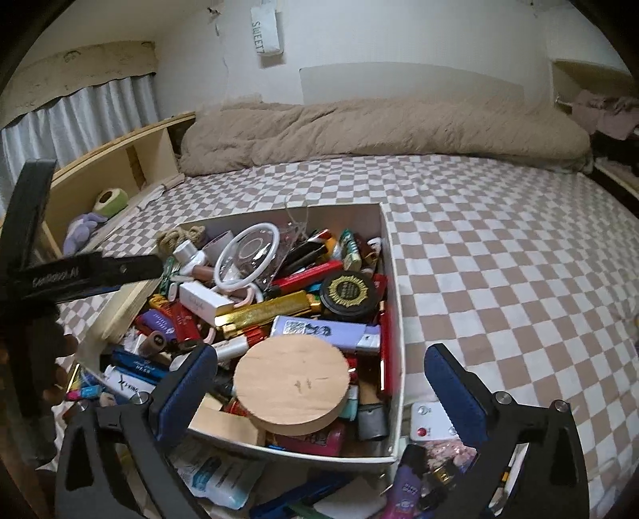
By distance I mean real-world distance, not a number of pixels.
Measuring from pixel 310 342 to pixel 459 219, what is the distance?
42.4 centimetres

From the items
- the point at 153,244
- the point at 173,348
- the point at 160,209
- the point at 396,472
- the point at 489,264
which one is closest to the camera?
the point at 396,472

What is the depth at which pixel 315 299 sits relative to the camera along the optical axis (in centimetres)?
21.5

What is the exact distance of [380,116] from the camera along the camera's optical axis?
0.77 m

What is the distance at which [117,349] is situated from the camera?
0.537ft

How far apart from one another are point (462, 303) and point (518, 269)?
14.2 cm

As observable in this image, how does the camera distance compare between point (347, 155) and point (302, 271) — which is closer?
point (302, 271)

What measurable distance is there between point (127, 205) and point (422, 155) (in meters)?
1.18

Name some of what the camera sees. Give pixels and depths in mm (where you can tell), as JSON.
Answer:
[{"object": "round wooden disc", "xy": [292, 383], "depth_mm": 125}, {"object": "checkered bedsheet", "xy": [499, 260], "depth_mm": 327}, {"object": "lilac lighter", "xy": [324, 331], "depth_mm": 169}, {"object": "white remote", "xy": [433, 419], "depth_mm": 177}, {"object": "rumpled beige blanket", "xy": [360, 132], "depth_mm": 791}, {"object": "white container", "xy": [393, 319]}]

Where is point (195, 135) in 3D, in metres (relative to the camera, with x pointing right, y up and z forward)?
(-0.568, 0.620, 0.867)

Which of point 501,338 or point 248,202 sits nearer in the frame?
point 501,338

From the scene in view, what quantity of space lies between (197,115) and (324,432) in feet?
4.56

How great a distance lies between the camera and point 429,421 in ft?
0.58

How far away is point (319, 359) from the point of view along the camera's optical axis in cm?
13.9

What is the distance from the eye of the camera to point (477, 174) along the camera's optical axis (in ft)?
1.98

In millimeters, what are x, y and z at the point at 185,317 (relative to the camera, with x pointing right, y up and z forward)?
(-122, -39, 195)

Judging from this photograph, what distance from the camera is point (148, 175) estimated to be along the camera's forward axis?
943 millimetres

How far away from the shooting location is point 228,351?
0.16 meters
